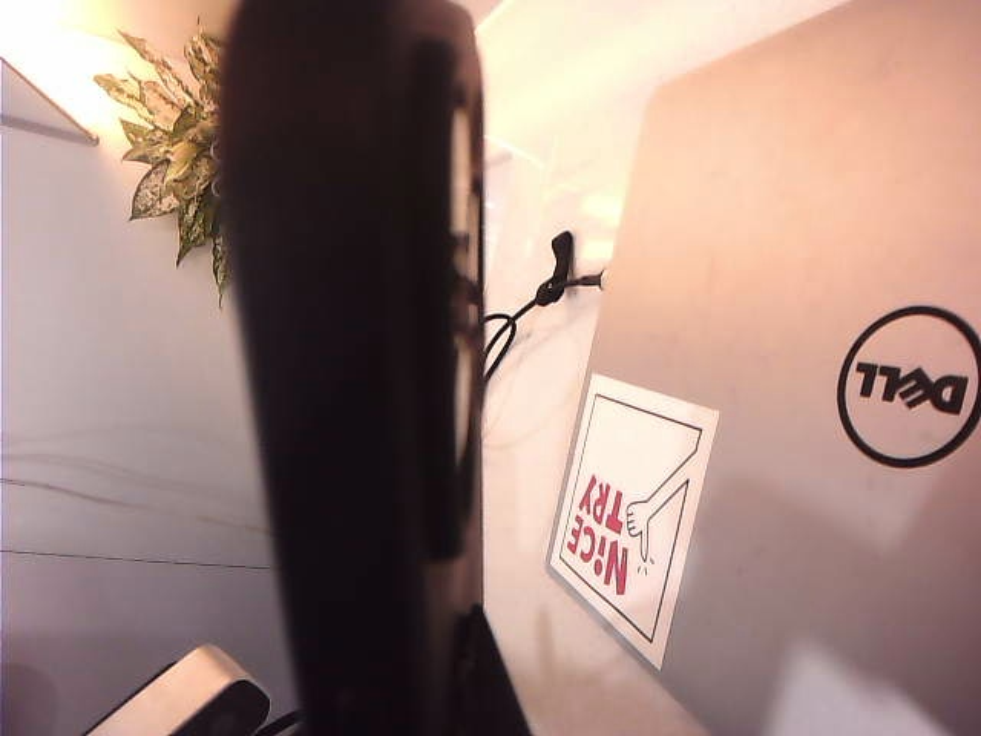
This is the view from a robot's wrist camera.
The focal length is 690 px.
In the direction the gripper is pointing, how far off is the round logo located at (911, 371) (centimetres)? 8 cm
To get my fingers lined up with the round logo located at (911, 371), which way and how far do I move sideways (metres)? right by 0.11 m
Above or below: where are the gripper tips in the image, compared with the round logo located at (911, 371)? below
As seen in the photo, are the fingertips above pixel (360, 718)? yes
